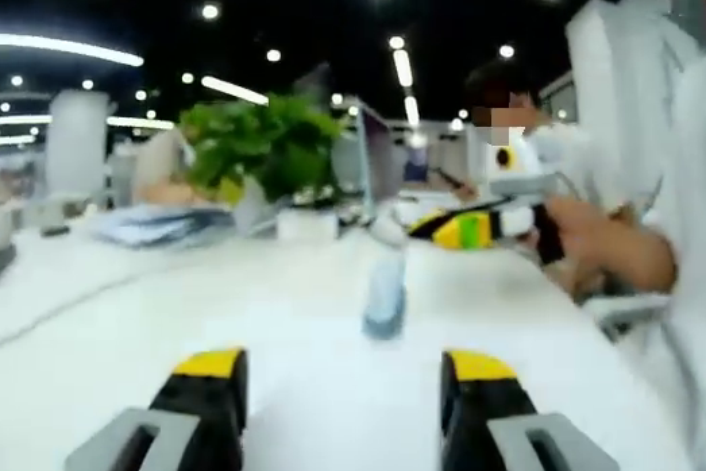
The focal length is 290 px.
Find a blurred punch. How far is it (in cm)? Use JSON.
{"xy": [384, 296], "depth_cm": 19.1}
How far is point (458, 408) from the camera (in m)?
0.070
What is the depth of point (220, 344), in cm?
17.5
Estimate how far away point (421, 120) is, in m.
5.595
